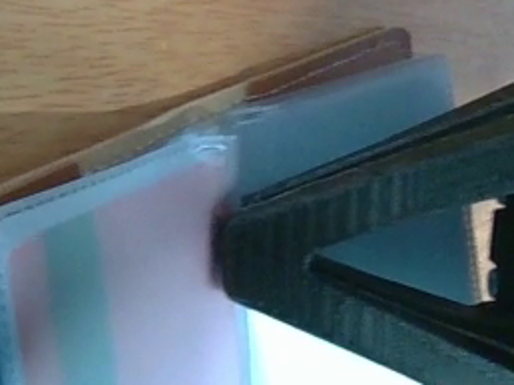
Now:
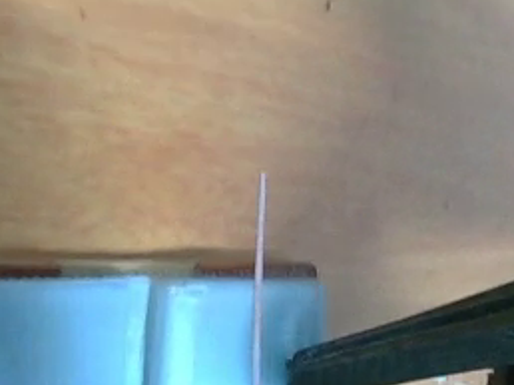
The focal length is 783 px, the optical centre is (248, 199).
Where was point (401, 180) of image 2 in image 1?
out of view
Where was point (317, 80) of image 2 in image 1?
out of view
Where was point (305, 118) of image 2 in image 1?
out of view
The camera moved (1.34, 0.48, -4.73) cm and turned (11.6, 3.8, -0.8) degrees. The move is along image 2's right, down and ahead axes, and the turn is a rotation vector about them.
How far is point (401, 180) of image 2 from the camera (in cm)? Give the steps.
Same point in image 1: out of view, so can't triangulate
Estimated depth ≈ 30.6 cm
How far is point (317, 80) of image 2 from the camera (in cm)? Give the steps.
Same point in image 1: out of view, so can't triangulate
Estimated depth ≈ 25.6 cm
